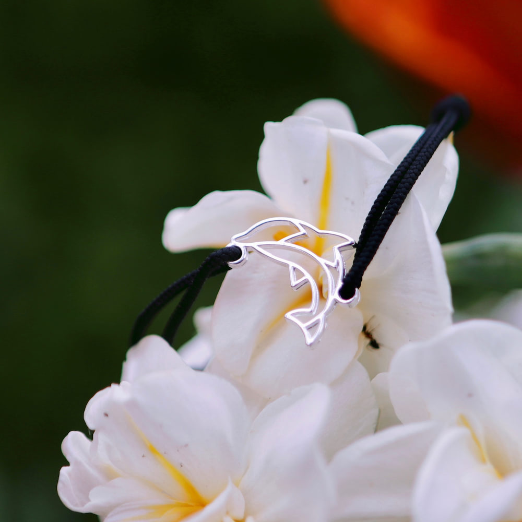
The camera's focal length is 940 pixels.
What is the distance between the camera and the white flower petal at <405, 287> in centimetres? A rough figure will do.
14 centimeters
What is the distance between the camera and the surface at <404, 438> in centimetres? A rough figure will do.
12 centimeters
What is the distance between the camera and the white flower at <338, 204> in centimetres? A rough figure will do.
15 centimeters
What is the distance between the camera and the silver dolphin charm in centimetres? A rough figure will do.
15 centimeters
